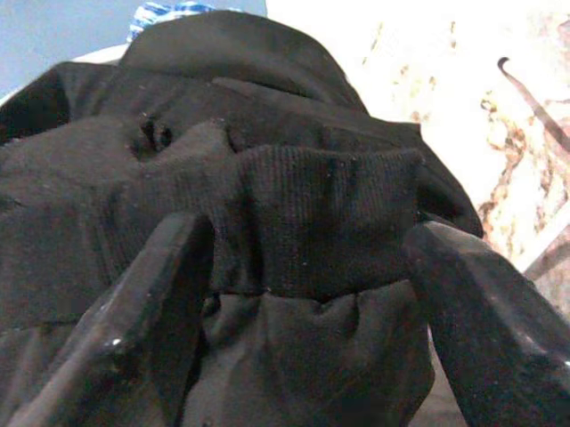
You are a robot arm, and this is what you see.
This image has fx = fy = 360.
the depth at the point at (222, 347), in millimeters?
The depth is 103 millimeters.
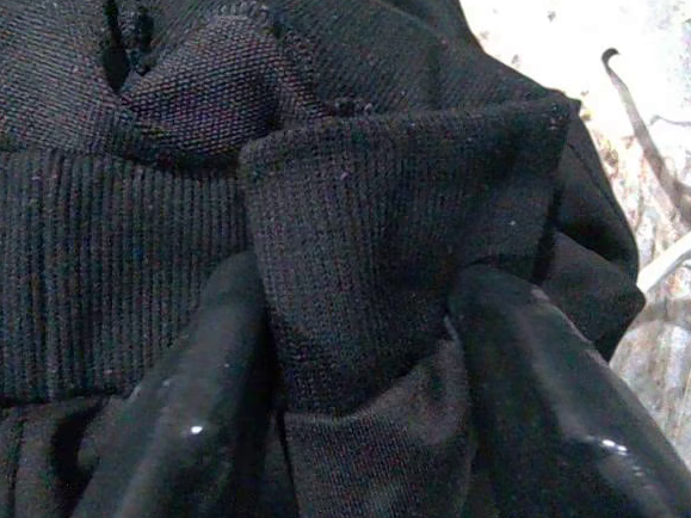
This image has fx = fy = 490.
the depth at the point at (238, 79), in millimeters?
The depth is 85 millimeters.
